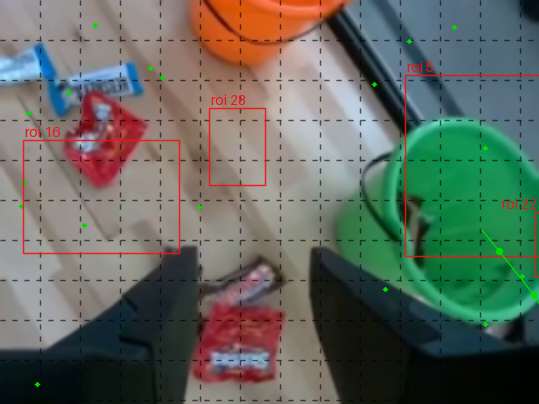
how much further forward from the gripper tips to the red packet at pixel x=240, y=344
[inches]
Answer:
About 7.9 in.
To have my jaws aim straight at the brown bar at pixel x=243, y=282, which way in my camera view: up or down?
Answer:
Down.
